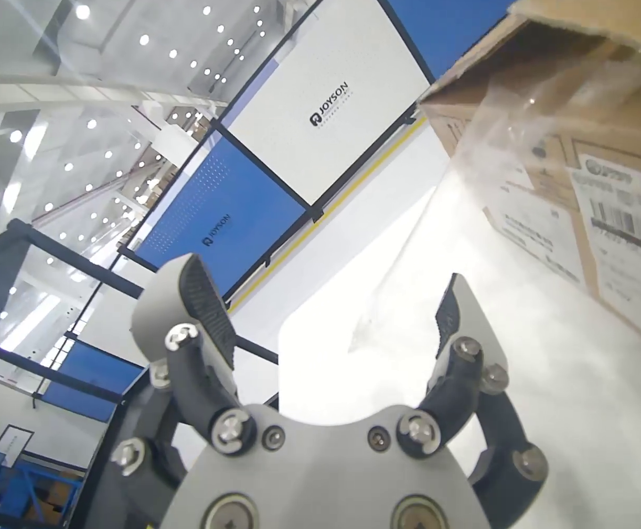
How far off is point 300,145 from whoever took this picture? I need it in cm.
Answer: About 208.1 centimetres from the camera.
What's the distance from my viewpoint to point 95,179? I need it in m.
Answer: 4.215 metres from the camera.
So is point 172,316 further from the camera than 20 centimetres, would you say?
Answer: no
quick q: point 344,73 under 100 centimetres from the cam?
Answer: no
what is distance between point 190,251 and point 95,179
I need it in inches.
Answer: 135.1 inches or so.
